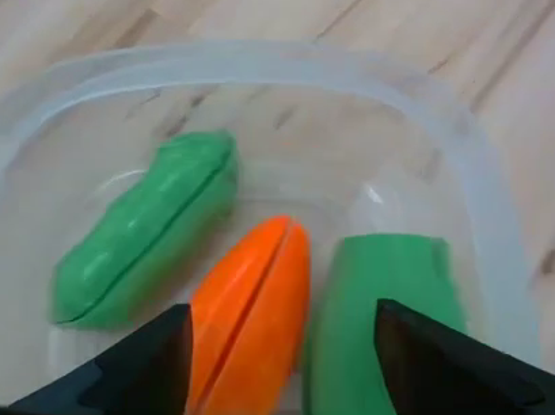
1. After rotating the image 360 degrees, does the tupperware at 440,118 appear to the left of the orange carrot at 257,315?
No.
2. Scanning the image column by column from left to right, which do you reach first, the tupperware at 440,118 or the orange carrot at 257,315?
The orange carrot.
